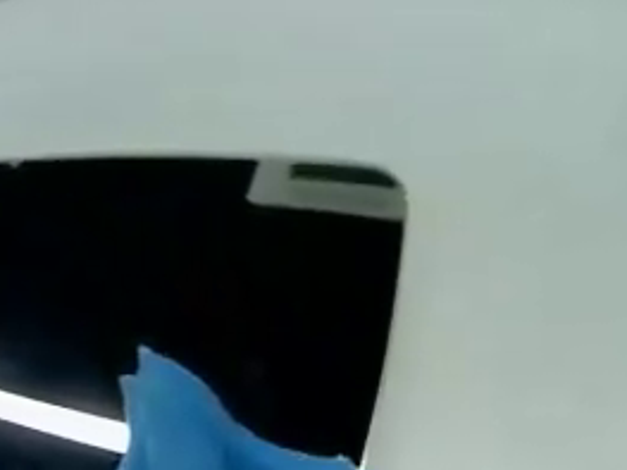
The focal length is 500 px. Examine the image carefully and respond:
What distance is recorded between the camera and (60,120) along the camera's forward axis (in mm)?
256

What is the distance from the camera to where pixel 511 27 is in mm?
274

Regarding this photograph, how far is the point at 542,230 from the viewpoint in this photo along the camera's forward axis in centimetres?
18.2

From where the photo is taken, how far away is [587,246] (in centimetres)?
17.6

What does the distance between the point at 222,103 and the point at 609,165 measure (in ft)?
0.610

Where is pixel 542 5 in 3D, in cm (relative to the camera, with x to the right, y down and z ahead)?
(16.3, -15.9, 29.4)

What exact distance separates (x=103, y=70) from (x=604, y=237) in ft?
0.925

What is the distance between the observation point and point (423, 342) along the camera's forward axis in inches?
6.19

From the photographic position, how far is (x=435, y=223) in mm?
186

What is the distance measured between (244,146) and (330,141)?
0.124 ft

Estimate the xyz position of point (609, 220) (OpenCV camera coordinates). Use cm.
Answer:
(12.4, -1.2, 18.4)

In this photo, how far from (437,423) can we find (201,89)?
0.645ft

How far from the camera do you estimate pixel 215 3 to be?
12.61 inches

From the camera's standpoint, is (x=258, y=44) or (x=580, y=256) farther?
(x=258, y=44)

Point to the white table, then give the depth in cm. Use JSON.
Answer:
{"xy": [597, 175], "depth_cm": 19.8}

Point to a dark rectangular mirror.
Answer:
(118, 308)

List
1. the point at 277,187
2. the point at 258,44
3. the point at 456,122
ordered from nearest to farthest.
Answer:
the point at 277,187
the point at 456,122
the point at 258,44

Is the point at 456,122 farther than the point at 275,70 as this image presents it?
No

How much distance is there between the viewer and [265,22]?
29.2 centimetres
